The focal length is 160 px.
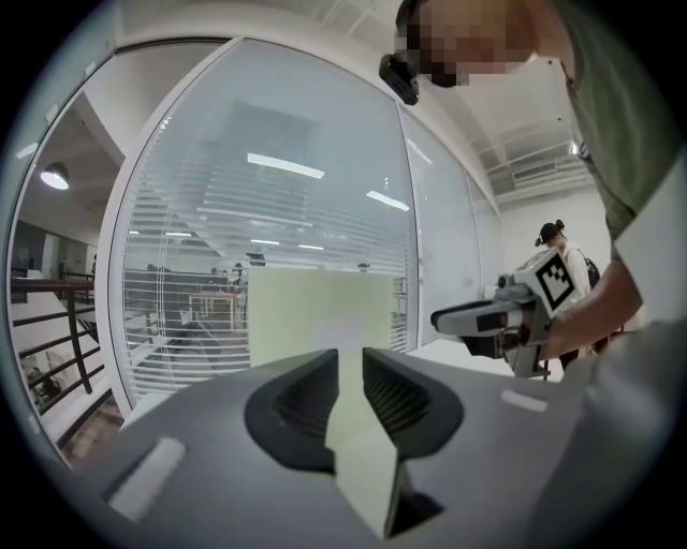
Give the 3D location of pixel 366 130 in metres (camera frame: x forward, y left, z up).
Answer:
(0.612, -0.106, 0.674)

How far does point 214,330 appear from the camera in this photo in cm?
32.4

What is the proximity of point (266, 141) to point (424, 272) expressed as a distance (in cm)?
82.2

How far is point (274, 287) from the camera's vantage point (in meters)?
0.18

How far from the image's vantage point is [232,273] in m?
0.36

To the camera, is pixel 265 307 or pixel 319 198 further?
pixel 319 198

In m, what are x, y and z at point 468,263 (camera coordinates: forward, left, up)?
(1.071, -0.962, 0.076)

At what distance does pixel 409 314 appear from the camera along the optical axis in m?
0.68

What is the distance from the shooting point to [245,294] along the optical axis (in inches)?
14.63

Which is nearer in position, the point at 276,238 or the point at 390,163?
the point at 276,238

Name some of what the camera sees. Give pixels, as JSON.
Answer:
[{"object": "glass wall", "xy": [192, 236]}]

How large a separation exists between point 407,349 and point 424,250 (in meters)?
0.47

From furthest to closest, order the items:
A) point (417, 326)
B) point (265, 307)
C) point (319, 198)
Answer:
1. point (417, 326)
2. point (319, 198)
3. point (265, 307)

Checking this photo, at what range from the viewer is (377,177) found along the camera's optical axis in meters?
0.62

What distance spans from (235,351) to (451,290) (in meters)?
1.08

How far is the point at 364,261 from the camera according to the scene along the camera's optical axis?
56.6cm

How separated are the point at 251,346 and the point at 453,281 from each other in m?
1.08

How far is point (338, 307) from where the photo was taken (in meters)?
0.22
